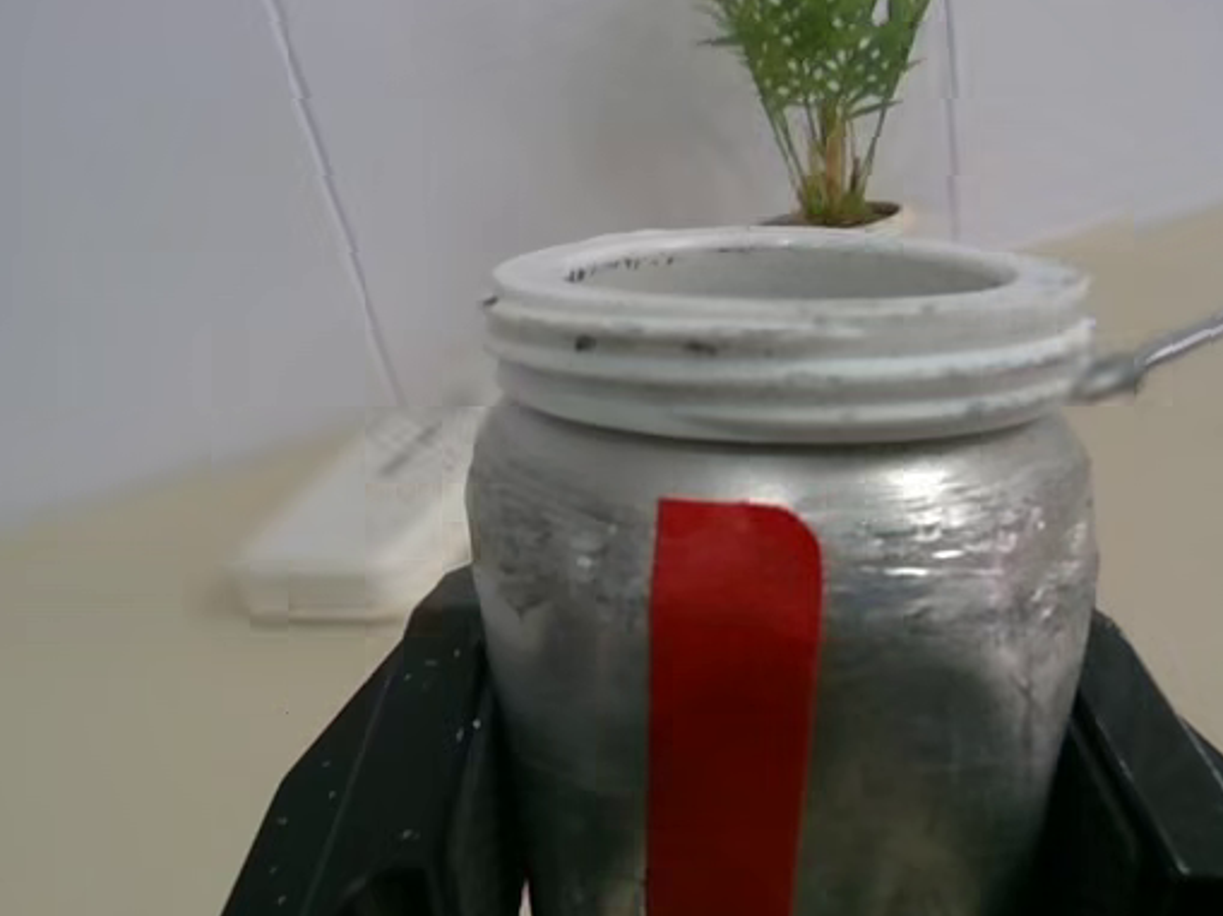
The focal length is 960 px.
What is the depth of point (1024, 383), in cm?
6.0
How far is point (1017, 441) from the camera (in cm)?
6.2
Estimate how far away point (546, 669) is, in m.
0.06
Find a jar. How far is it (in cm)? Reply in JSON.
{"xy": [786, 741], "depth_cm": 5.9}
